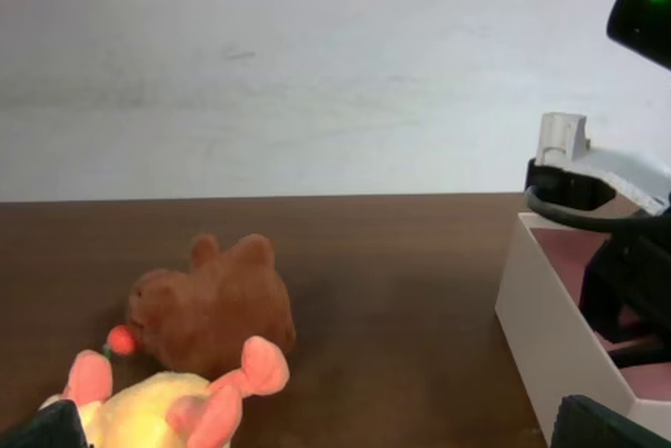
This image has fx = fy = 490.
Suppose the brown plush moved straight down the image without any sideways drift. Would it end up in the right half of the frame? no
Suppose the brown plush gets flicked horizontally so it leaves the picture as soon as possible. Does it go left or right? left
